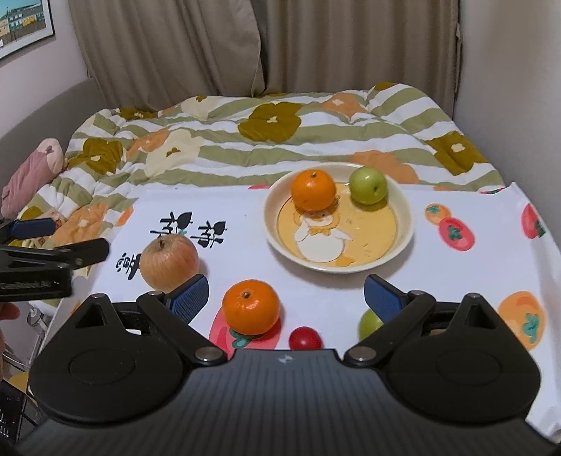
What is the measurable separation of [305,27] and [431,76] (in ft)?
2.35

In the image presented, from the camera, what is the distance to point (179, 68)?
1.18m

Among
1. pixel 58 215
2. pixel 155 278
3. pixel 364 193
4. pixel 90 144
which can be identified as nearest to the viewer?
pixel 155 278

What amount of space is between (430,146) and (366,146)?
24.2cm

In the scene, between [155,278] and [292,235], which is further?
[292,235]

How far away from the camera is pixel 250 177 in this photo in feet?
2.54

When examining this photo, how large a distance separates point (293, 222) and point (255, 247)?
6.1cm

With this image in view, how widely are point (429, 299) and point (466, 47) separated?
1.43 m

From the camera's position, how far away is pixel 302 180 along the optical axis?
0.34 metres

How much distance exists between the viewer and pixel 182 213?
401 millimetres

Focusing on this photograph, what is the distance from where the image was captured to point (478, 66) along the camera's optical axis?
802mm

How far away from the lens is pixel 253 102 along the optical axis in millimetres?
1074

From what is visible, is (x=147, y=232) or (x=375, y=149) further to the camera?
(x=375, y=149)

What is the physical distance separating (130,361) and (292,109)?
1.00m

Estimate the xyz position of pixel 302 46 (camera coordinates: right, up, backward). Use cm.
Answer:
(9.4, 83.2, -109.4)

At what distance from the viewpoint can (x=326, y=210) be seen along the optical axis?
0.36 m

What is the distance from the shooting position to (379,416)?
0.117 ft

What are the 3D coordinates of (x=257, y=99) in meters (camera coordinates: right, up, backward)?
(-0.117, 0.511, -1.072)

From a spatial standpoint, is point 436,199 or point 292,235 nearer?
point 292,235

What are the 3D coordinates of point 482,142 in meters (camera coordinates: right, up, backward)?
(0.931, 0.343, -0.925)

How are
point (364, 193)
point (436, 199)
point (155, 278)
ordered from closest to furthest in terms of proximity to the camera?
point (155, 278)
point (364, 193)
point (436, 199)

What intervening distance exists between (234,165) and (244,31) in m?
0.65

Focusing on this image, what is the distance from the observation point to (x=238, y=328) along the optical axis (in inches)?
9.24
